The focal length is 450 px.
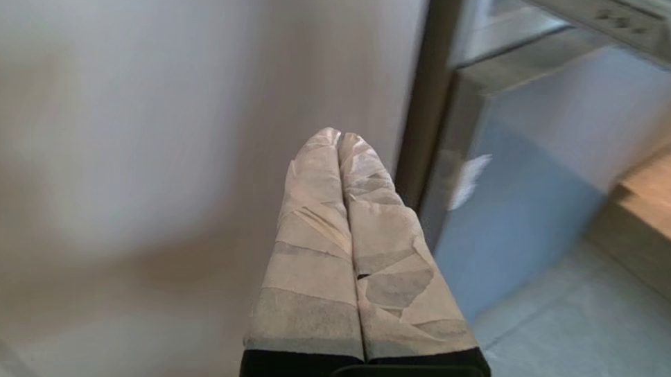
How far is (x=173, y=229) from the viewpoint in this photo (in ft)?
1.519

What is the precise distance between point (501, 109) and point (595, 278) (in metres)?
0.949

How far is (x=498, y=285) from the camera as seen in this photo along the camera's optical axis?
1.074 metres

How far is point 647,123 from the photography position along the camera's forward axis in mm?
909

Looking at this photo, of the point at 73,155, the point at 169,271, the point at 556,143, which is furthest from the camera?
the point at 556,143

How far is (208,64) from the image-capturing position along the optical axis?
0.362 meters

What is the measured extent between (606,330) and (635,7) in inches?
39.09

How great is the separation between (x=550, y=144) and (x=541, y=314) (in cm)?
66.5

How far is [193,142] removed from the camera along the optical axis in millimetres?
404

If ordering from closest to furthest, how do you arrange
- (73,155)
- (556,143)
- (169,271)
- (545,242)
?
1. (73,155)
2. (169,271)
3. (556,143)
4. (545,242)

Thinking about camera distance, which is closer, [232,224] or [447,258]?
[232,224]

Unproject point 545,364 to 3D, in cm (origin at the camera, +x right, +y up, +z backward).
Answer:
(49.3, -41.6, -111.4)

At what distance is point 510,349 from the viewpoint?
1132 millimetres

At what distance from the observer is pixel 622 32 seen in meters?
0.452

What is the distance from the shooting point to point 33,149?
0.324m

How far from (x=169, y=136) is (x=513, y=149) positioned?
1.496 feet

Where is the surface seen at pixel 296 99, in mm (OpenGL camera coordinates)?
(-40, 90, -446)

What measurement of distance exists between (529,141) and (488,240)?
23.7cm

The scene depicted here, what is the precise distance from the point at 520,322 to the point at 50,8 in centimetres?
120.3

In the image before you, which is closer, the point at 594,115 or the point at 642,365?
the point at 594,115

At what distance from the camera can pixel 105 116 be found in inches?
13.33

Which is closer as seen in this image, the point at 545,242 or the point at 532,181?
the point at 532,181

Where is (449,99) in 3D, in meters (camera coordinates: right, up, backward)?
(0.139, 0.111, -0.566)
